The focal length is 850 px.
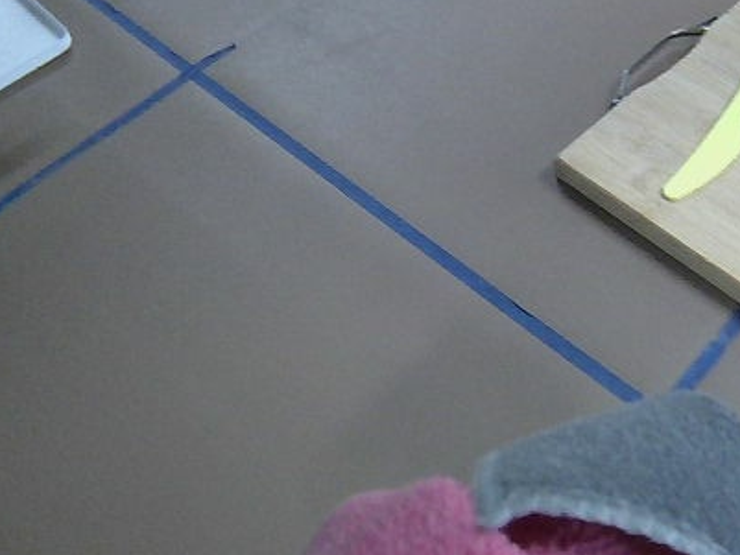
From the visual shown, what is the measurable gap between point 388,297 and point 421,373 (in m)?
0.053

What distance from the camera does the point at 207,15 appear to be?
25.77 inches

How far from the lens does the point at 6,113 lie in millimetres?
620

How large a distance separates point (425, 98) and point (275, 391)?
0.765 ft

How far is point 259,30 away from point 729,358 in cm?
40.4

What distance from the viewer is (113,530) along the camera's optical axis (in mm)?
443

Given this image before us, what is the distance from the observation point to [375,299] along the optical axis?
49.9 centimetres

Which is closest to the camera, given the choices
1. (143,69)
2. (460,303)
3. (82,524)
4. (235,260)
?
(82,524)

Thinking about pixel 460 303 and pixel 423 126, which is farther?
pixel 423 126

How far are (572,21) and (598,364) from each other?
278 mm

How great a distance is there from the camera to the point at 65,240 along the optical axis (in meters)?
0.550

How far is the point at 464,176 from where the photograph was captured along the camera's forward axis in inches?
21.37

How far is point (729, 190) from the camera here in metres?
0.494

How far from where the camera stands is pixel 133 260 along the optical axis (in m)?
0.536

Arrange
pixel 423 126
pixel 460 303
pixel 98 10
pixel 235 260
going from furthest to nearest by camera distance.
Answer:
1. pixel 98 10
2. pixel 423 126
3. pixel 235 260
4. pixel 460 303

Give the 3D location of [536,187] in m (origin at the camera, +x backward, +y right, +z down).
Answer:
(-0.531, 0.104, -0.057)

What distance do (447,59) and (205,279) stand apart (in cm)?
23.3

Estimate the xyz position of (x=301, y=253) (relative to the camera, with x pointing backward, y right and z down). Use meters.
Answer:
(-0.524, -0.041, -0.015)

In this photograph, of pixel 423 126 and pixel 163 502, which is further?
pixel 423 126

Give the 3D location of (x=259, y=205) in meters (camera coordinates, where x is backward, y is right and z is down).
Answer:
(-0.548, -0.070, -0.046)

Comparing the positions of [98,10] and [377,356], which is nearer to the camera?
[377,356]

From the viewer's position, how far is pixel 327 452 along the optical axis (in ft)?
1.480

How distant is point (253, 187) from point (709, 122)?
0.957 feet
